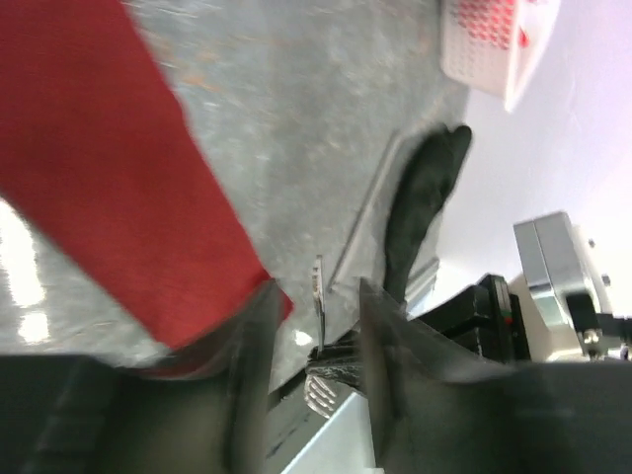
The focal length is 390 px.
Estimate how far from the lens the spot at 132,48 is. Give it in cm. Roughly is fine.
The camera is 17 centimetres from the spot at 132,48.
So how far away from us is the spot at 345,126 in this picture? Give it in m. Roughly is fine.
Depth: 0.38 metres.
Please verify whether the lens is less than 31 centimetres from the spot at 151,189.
yes
